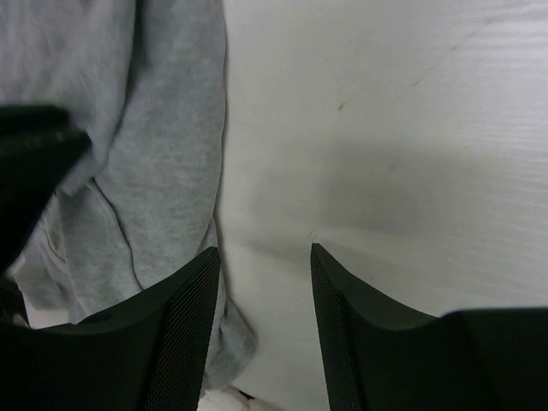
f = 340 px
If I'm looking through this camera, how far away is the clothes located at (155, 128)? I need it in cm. roughly 17 cm
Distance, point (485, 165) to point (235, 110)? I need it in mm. roughly 112 mm
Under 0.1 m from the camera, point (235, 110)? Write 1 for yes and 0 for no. 0
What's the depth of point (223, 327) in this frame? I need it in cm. roughly 19 cm
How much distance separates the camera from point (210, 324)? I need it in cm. roughly 13 cm
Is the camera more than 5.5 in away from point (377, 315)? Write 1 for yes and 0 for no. 0
